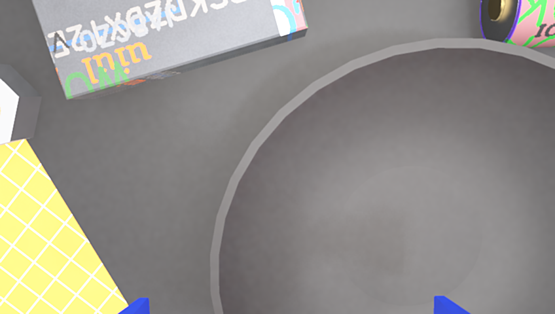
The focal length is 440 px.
What is the direct line distance between point <435, 29> and the bowl seen at <398, 189>?
1. 28.5 centimeters
2. 14.0 centimeters
3. 6.9 centimeters
4. 58.1 centimeters
3
What distance is the bowl seen at <398, 189> from the camera at?
1. 18.9 centimeters
2. 28.0 centimeters
1
Out of point <380, 69> and point <109, 272>, which one is the farther away?
1. point <109, 272>
2. point <380, 69>
1
I want to know how far point <347, 163> is from the camera.
1. 6.9 centimeters
2. 18.7 centimeters
3. 11.3 centimeters
4. 4.2 centimeters
2
So is point <42, 182> further from the camera than 50 centimeters, would you say?
1. No
2. Yes
1
Point <435, 29> — depth?
1. 8.8 centimeters
2. 18.3 centimeters
2
